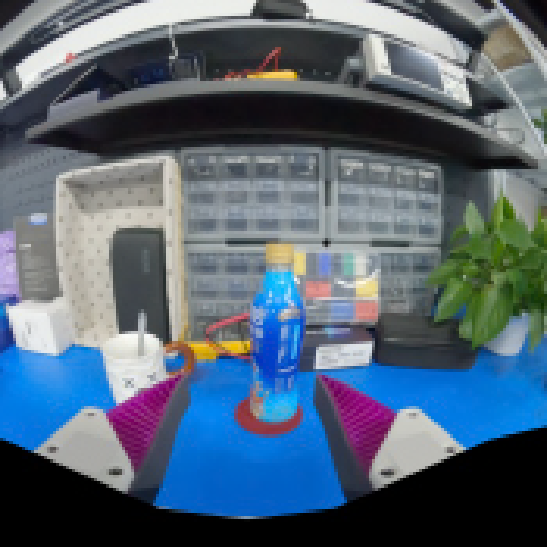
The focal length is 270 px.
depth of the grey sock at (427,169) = No grey sock in this image.
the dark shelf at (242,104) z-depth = 38.8cm.
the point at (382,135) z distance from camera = 53.6cm.
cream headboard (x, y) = Cream headboard not visible.
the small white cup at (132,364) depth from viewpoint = 26.7cm.
